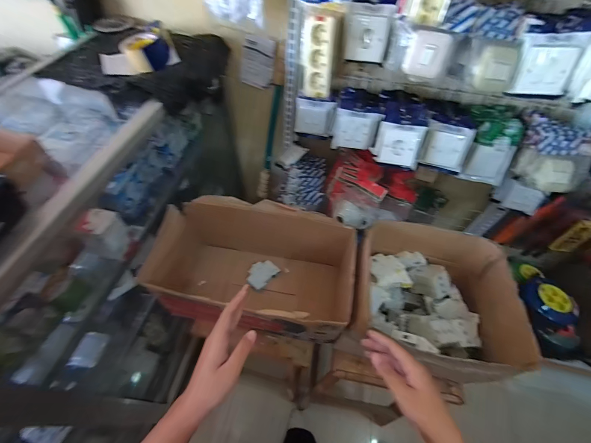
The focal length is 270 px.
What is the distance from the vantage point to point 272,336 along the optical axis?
0.669 meters

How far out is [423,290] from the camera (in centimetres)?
64.8

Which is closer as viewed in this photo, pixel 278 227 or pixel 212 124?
pixel 278 227

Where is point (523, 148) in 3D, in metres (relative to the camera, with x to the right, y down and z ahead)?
(0.645, -0.209, 0.785)

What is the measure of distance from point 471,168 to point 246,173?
0.925 metres

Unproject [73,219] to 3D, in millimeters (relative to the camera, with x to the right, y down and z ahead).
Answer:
(-394, -4, 465)

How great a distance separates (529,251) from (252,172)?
1315 millimetres

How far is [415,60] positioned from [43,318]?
36.90 inches

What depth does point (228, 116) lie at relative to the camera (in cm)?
110.9

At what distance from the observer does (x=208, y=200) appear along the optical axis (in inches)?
26.01

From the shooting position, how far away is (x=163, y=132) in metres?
0.743

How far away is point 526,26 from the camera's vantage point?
56.7 cm

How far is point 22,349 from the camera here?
20.22 inches

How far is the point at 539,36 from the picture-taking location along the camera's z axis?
1.862 ft

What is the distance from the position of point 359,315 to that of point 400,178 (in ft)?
2.126

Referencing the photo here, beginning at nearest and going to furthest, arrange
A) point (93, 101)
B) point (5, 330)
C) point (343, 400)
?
point (5, 330)
point (93, 101)
point (343, 400)

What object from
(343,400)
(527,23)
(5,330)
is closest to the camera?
(5,330)

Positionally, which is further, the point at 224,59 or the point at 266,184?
the point at 266,184

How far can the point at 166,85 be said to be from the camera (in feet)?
2.126

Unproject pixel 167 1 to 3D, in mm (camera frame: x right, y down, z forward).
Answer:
(-438, -751, 907)

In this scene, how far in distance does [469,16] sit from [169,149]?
780 mm

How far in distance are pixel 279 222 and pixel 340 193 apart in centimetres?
36.4

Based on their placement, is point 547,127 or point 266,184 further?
point 266,184
